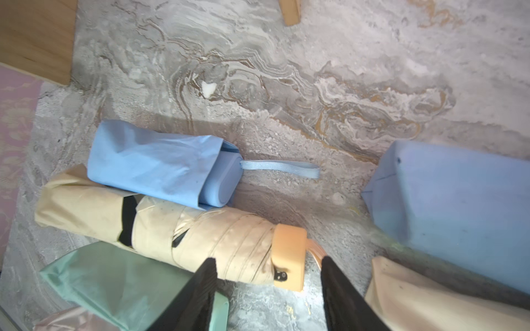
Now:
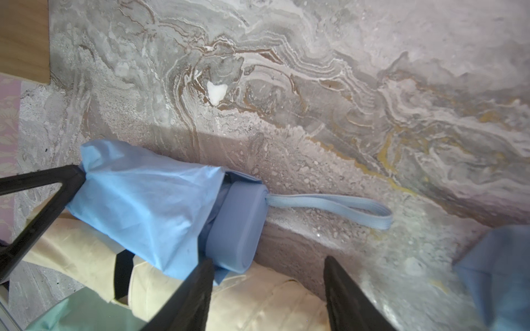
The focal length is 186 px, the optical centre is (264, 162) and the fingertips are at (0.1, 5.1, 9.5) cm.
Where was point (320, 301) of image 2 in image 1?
[273, 223]
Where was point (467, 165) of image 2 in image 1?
[366, 128]
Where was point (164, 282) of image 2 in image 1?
[161, 219]
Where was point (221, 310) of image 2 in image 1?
[203, 231]
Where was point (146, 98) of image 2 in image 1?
[153, 94]
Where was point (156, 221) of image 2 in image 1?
[164, 167]
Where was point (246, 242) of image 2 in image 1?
[223, 183]
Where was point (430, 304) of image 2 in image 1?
[349, 223]
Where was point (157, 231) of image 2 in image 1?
[164, 173]
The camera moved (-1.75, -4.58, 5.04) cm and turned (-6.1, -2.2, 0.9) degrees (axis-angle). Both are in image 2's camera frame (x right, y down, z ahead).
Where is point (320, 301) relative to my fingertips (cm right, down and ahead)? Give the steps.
Match in image 1: (273, 223)
Lens distortion: small
Without the rotation = (273, 223) rotated by (6.1, 2.2, -0.9) degrees = (281, 202)
Parallax in y = 202 - 301 = -99 px
Pixels from centre = 202 - 162 = 40 px
Depth = (focal length · move down - pixels from centre · move ahead) / parallax = (186 · (-4.58) - 40 · 5.04) / (-99) = (-851.88 - 201.6) / (-99) = -1053.48 / (-99) = 10.6 cm
Right of the camera ≈ 3.2 cm
Down from the camera ≈ 7.4 cm
From the fingertips = (right, down, depth) - fingertips = (3.2, 7.4, 10.6) - (0.1, 5.1, 9.5) = (3.1, 2.3, 1.1) cm
Would the fingertips close on that exact spot? no
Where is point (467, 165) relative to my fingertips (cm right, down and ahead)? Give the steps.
Match in image 1: (366, 128)
Lens distortion: small
Without the rotation = (366, 128) rotated by (6.1, 2.2, -0.9) degrees = (378, 104)
Parallax in x = 378 - 467 = -89 px
Pixels from centre = 378 - 264 = 114 px
Depth = (focal length · move right - pixels from centre · move ahead) / parallax = (186 · (-1.75) - 114 · 5.04) / (-89) = (-325.5 - 574.56) / (-89) = -900.06 / (-89) = 10.1 cm
Right of the camera = (x - centre x) · depth / focal length = (467 - 264) · 10.1 / 186 = 11.0 cm
Down from the camera = (y - centre y) · depth / focal length = (165 - 162) · 10.1 / 186 = 0.2 cm
From the fingertips = (right, down, depth) - fingertips = (11.0, 0.2, 10.1) - (0.1, 5.1, 9.5) = (10.9, -4.9, 0.6) cm
Would the fingertips close on that exact spot? no
